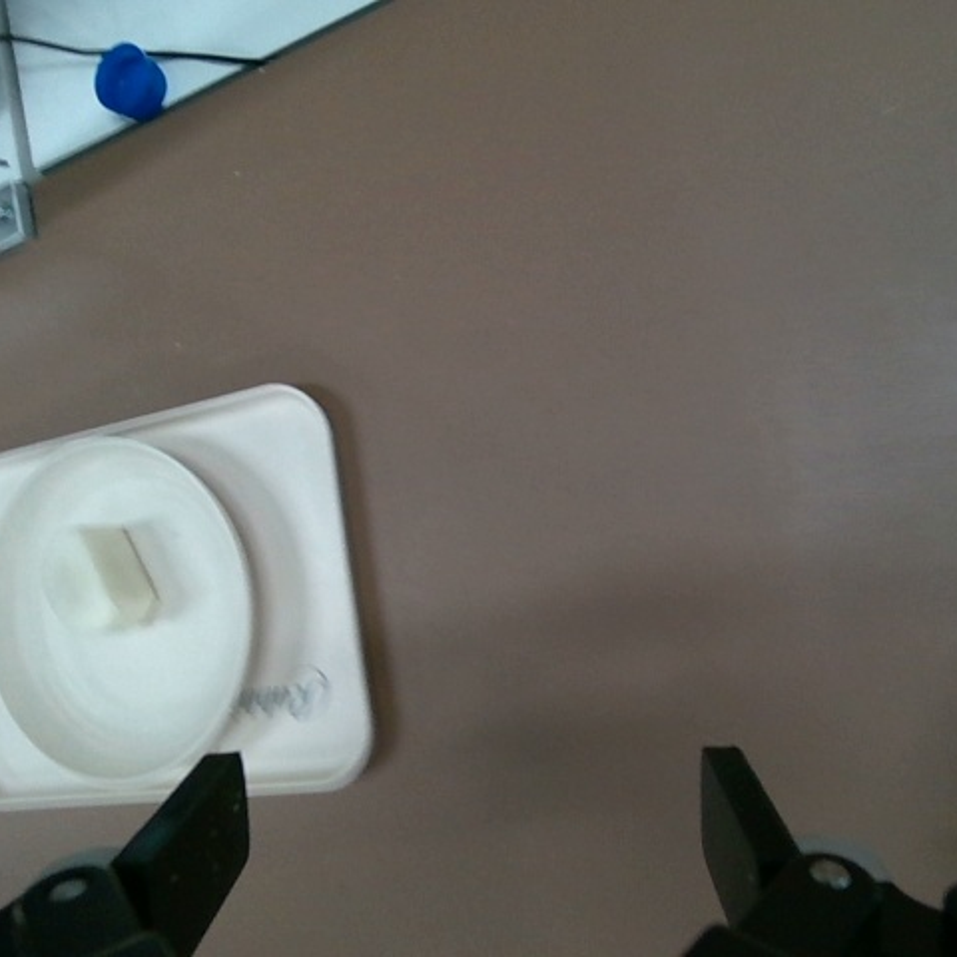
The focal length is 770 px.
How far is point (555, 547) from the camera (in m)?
0.380
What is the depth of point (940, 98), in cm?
32.8
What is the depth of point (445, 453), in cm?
40.0
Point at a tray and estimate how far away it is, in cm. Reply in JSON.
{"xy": [319, 581], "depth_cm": 42.0}
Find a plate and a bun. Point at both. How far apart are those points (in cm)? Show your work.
Plate: pixel (184, 688), depth: about 44.8 cm
Bun: pixel (118, 573), depth: about 46.0 cm
Difference across the image: about 8.0 cm
Depth difference = 46.0 - 44.8 = 1.2 cm
Total distance = sqrt(difference across the image^2 + depth difference^2) = sqrt(8.0^2 + 1.2^2) = 8.1 cm
